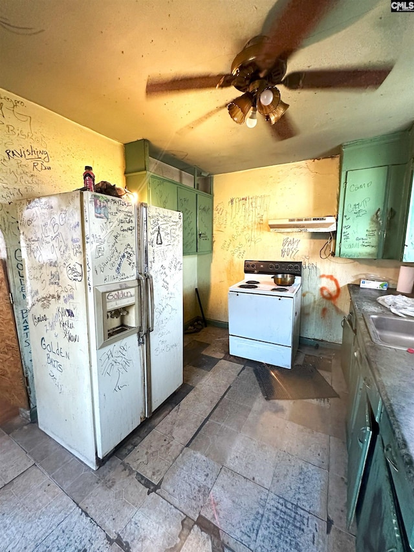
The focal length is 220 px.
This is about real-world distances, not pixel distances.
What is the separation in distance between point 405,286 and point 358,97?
1817 millimetres

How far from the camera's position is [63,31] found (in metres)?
1.13

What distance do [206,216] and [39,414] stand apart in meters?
2.96

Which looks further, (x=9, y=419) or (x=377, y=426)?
(x=9, y=419)

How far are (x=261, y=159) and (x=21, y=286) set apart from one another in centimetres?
294

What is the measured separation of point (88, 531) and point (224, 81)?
2.51 meters

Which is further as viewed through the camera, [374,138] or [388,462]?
[374,138]

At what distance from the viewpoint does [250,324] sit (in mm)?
2672

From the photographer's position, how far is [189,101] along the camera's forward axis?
169 cm

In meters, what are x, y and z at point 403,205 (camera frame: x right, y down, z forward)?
(1.89, -0.68, 2.16)

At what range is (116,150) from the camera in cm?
241

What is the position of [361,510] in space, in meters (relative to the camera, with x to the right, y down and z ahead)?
(0.71, 1.09, 1.04)

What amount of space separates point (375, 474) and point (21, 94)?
2.99m

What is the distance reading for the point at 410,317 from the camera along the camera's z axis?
1654 mm

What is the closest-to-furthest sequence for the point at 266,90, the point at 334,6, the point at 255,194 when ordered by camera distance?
the point at 334,6
the point at 266,90
the point at 255,194

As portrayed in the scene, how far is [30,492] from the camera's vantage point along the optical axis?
131 cm

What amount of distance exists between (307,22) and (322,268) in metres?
2.47

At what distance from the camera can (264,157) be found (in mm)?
2846

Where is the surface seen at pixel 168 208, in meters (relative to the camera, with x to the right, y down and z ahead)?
(-0.46, -0.81, 2.70)

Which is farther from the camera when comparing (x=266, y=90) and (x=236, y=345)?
(x=236, y=345)

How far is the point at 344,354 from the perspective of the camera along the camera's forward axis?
236 centimetres

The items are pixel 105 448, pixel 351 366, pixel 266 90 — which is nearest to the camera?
pixel 266 90

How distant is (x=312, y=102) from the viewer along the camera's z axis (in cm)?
169
